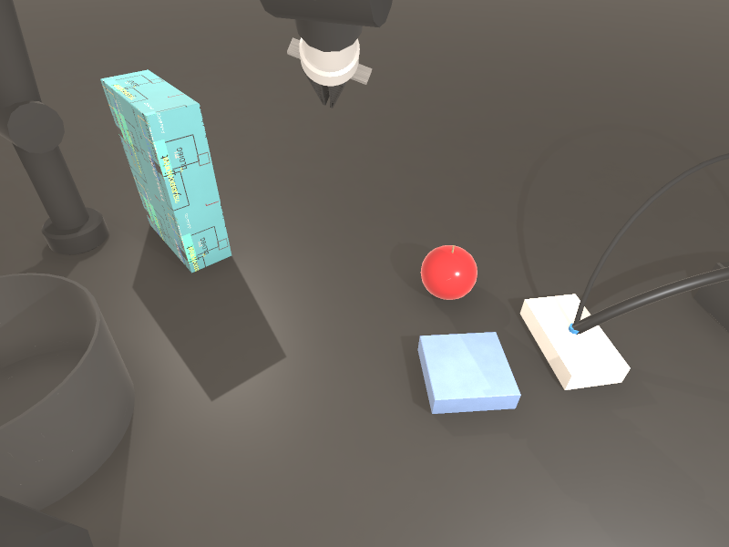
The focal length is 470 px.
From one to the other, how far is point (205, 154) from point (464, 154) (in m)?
0.55

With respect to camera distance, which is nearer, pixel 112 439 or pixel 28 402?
pixel 112 439

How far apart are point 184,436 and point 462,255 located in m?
0.37

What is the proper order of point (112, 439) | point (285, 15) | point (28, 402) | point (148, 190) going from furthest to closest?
point (148, 190) > point (28, 402) > point (112, 439) > point (285, 15)

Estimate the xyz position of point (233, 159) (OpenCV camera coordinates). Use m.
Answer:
(-0.253, -0.220, 0.901)

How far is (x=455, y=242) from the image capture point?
712 millimetres

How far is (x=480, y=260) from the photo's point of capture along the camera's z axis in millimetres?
680

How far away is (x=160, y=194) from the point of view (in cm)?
59.4

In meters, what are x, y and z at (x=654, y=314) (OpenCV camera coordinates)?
(0.376, 0.052, 0.602)

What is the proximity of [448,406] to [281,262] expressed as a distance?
320 millimetres

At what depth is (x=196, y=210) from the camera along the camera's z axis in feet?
1.97

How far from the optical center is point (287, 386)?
0.51 metres

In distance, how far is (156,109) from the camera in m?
0.51

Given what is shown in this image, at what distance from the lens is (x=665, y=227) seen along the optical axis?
29.65 inches

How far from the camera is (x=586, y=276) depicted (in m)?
0.66

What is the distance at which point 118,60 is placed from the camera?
1353 millimetres

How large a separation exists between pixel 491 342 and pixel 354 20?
0.35 meters

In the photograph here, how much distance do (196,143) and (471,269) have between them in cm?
36.6

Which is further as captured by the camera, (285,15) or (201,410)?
(201,410)

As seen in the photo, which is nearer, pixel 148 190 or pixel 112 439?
pixel 112 439

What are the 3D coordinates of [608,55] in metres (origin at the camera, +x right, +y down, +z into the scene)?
(0.780, -0.698, 1.488)

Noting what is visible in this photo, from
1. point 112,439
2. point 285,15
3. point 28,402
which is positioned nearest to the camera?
point 285,15

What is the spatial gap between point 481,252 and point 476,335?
19.4 cm
